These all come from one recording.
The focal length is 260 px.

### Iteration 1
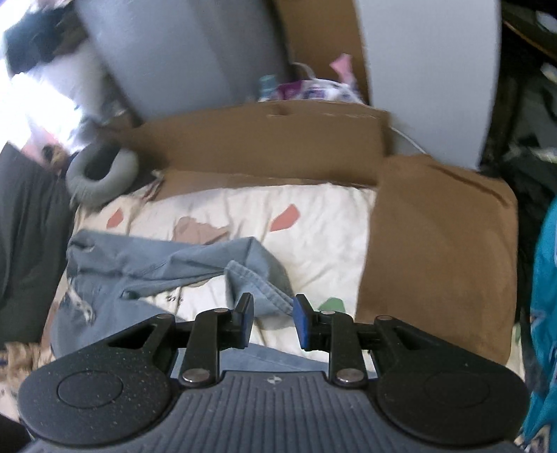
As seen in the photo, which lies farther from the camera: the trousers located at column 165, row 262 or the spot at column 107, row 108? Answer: spot at column 107, row 108
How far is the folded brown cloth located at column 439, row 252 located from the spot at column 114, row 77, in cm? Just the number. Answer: 100.0
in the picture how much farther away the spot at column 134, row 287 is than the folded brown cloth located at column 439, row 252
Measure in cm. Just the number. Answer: 22.6
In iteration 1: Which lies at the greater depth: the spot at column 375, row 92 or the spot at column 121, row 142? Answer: spot at column 121, row 142
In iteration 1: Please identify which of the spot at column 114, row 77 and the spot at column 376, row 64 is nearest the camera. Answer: spot at column 376, row 64

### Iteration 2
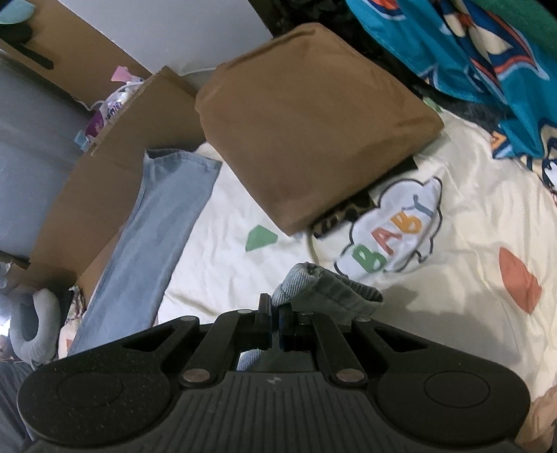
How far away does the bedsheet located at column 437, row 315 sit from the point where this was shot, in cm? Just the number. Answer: 25.9

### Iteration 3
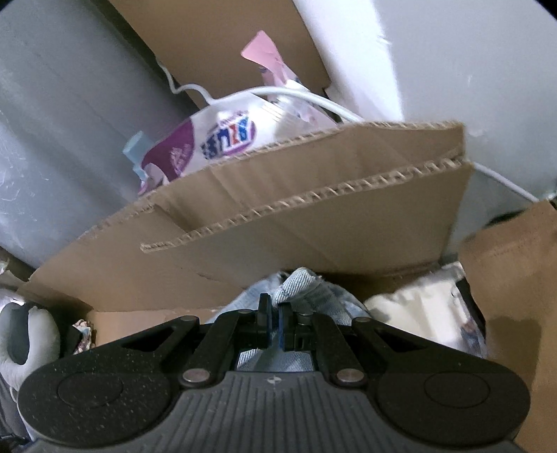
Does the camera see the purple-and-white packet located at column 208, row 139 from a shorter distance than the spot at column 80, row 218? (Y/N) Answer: Y
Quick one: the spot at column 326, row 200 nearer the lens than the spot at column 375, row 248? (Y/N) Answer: Y

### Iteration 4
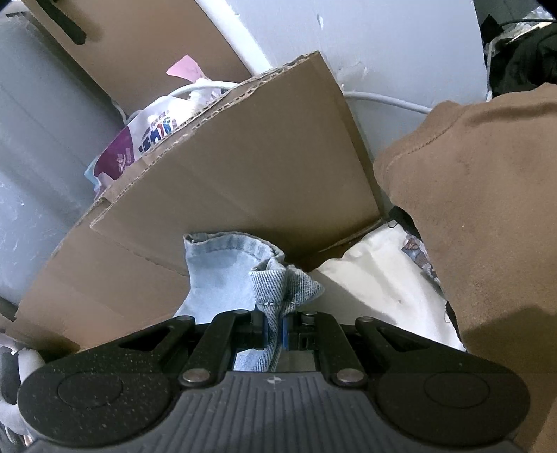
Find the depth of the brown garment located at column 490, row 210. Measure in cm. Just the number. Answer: 10.7
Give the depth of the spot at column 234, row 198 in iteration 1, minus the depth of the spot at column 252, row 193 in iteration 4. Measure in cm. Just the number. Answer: 45.2
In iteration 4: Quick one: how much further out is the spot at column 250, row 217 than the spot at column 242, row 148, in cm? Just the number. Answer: 6.0

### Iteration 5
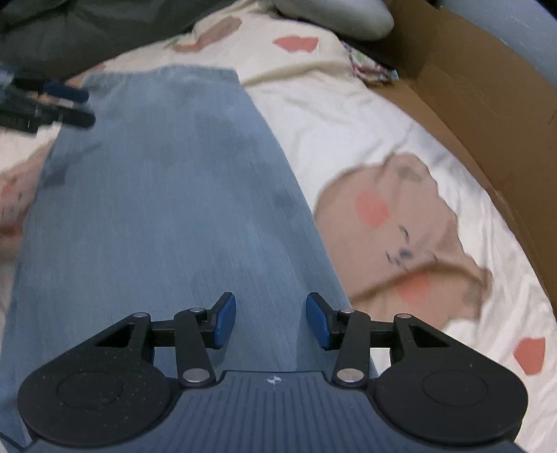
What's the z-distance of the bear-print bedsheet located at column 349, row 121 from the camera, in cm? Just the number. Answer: 31.3
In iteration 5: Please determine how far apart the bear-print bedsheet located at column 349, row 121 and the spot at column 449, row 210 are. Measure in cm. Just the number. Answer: 16.7

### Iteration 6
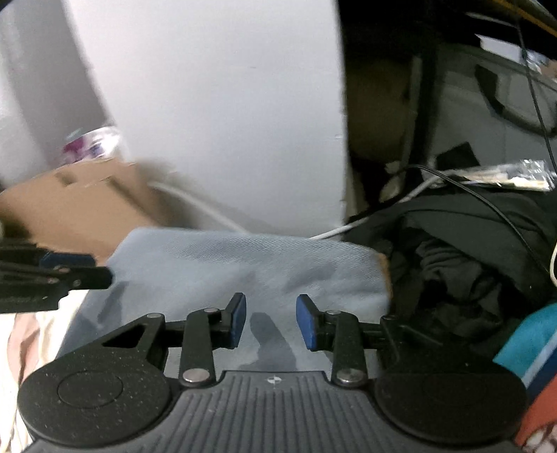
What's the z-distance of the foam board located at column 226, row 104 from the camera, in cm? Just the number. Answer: 20.9
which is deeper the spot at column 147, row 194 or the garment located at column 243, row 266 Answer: spot at column 147, row 194
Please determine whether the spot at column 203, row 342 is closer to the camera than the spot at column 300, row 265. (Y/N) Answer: Y
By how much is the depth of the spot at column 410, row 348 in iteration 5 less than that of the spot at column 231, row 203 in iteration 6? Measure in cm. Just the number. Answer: 22.7
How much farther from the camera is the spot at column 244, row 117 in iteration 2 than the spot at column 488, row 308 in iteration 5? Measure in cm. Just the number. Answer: 16.5
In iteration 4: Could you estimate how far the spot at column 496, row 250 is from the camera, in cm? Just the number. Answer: 9.7
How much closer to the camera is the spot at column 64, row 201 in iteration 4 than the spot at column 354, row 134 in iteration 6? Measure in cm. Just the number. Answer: 16.4
